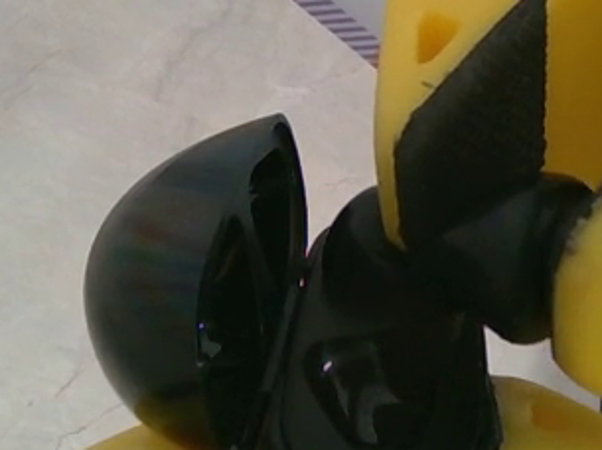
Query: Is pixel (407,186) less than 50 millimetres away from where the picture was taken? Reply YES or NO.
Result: NO
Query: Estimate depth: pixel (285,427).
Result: about 69 millimetres
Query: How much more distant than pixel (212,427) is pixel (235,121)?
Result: about 414 millimetres
